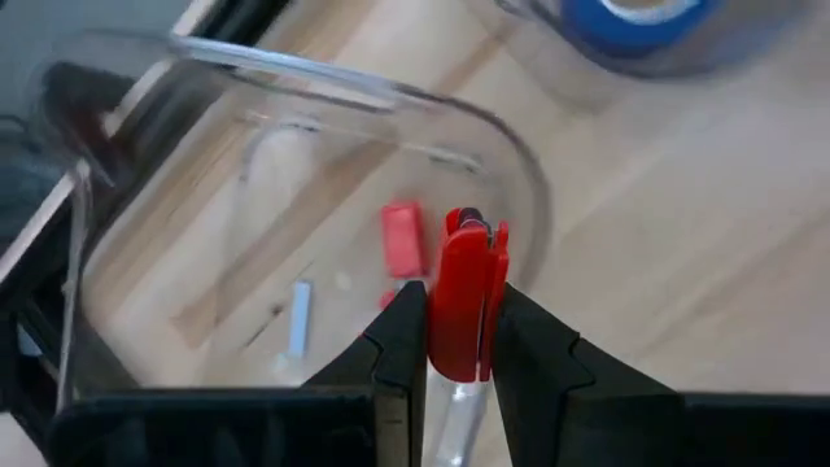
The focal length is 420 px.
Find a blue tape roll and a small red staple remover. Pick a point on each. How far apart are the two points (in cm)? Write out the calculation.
Blue tape roll: pixel (624, 31), depth ≈ 16.4 cm
Small red staple remover: pixel (471, 271), depth ≈ 9.4 cm
Offset in the image plane ≈ 11.2 cm
Depth offset = 16.4 - 9.4 = 7.0 cm
Distance = √(offset in the image plane² + depth offset²) = √(11.2² + 7.0²) = 13.2 cm
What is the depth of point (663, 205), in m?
0.193
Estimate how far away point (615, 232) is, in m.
0.199
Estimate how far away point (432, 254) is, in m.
0.219
